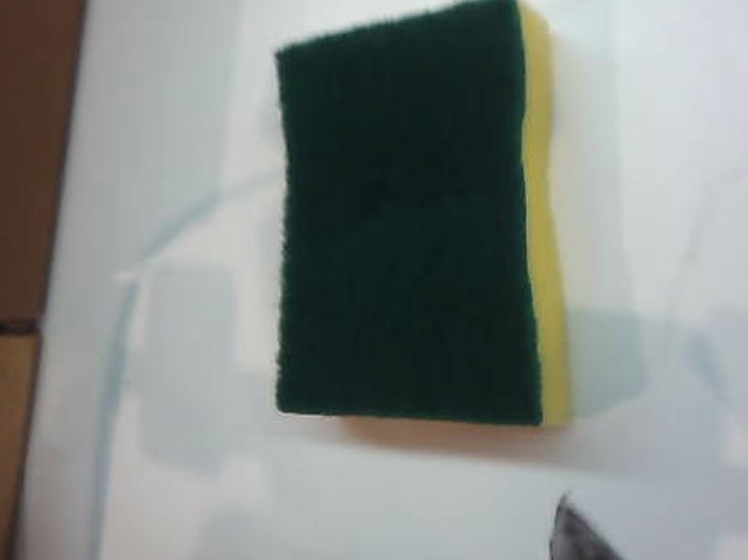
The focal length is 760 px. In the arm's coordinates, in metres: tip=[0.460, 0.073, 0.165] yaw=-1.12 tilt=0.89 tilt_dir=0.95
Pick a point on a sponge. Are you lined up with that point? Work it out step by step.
Sponge: pixel (423, 297)
Where the gripper would land if lowered straight down: (547, 447)
Error right in the image: about -0.020 m
Error up in the image: about 0.036 m
Image right, in the arm's axes = (cos(yaw), sin(yaw)) = (cos(-1.12), sin(-1.12)) = (0.436, -0.900)
Image up, in the arm's axes = (-sin(yaw), cos(yaw)) = (0.900, 0.436)
Move = error right * image right + error up * image up = -0.020 * (0.436, -0.900) + 0.036 * (0.900, 0.436) = (0.024, 0.034) m
New position = tip + move = (0.460, 0.073) + (0.024, 0.034) = (0.484, 0.107) m
Distance to move = sqrt(0.024^2 + 0.034^2) = 0.042 m
Lined up (within 0.02 m)? 0.042 >= 0.02, so no
